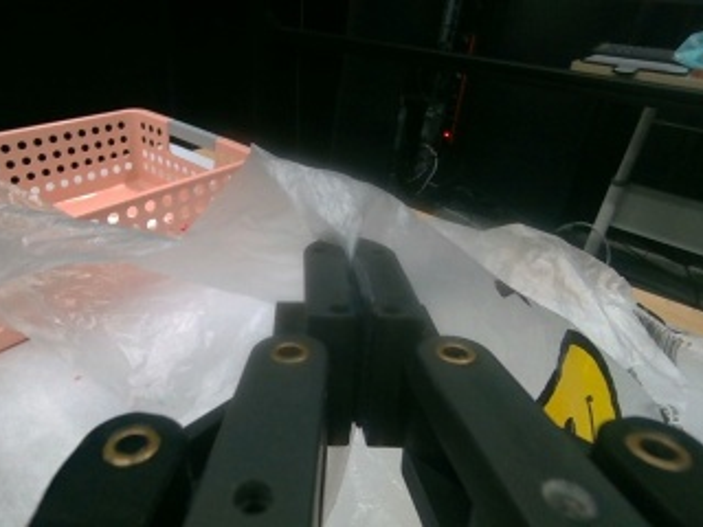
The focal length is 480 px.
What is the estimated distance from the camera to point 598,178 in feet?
5.287

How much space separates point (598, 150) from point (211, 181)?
5.015 ft

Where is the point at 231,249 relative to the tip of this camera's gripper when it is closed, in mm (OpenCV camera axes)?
(-38, -11, 44)

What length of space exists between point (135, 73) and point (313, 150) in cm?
76.2

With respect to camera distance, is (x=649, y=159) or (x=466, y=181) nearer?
(x=649, y=159)

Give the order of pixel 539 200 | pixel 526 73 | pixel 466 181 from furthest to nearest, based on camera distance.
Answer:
pixel 466 181 > pixel 539 200 > pixel 526 73

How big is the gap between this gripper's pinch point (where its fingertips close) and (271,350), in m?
0.043

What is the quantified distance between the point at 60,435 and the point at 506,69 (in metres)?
1.054

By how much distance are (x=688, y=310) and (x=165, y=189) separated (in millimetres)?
456

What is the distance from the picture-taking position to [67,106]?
3.139ft

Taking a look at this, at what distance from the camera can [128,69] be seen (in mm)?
1058

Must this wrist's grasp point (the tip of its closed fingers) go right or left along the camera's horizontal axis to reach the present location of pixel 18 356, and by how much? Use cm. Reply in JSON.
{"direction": "left", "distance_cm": 21.9}

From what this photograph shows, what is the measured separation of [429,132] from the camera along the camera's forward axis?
205.9 centimetres

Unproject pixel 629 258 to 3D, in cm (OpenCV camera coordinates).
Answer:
(93.7, -1.9, 170.9)

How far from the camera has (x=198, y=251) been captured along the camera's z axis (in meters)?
0.160

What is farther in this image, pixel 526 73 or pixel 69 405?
pixel 526 73

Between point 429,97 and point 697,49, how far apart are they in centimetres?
104.0

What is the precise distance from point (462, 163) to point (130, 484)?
7.006 ft

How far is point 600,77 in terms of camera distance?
0.948 meters

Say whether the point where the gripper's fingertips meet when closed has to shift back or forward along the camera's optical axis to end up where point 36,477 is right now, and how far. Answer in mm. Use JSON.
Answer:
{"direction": "forward", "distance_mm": 114}

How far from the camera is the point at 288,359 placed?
72 millimetres

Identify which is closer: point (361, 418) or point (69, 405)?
point (361, 418)

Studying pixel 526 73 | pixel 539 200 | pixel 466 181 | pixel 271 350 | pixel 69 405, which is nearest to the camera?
pixel 271 350

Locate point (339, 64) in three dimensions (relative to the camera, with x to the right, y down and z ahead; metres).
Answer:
(-0.045, -0.694, 1.667)

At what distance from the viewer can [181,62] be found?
3.882ft

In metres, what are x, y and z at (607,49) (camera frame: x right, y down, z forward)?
(0.646, -0.545, 1.271)

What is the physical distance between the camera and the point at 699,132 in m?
1.389
